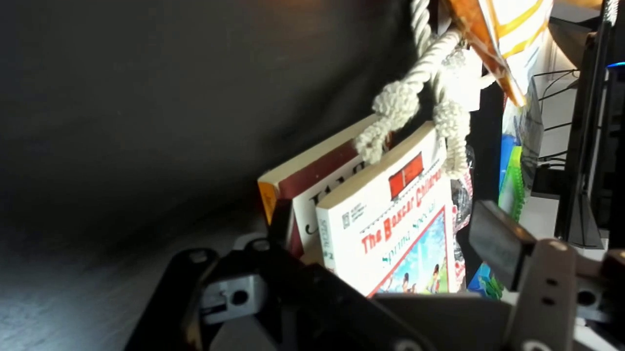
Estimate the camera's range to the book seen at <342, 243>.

Depth: 6.0 in.

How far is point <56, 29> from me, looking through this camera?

I'd estimate 4.0 in.

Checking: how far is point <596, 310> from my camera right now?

4.5 in from the camera.

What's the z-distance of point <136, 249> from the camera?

5.0 in.

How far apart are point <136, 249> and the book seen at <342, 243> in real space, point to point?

3.1 in or so.

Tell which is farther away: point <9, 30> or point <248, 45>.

Point <248, 45>.

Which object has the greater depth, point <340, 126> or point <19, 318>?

Point <340, 126> is farther.

